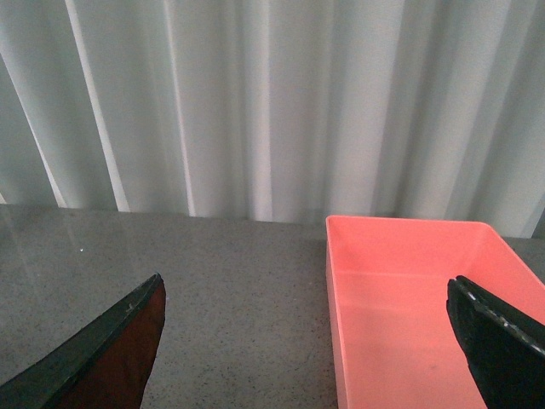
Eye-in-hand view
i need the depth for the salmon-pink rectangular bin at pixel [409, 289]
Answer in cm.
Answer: Its depth is about 52.5 cm.
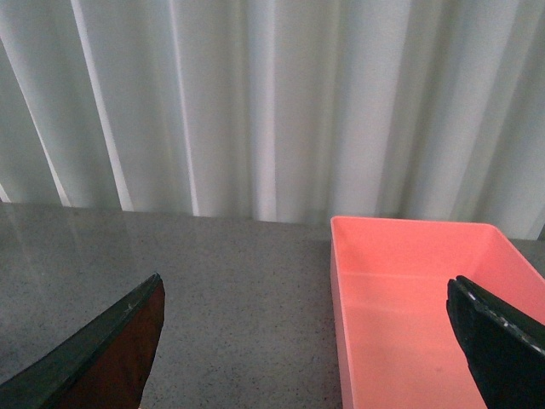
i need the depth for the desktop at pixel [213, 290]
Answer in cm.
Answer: Its depth is about 52.4 cm.
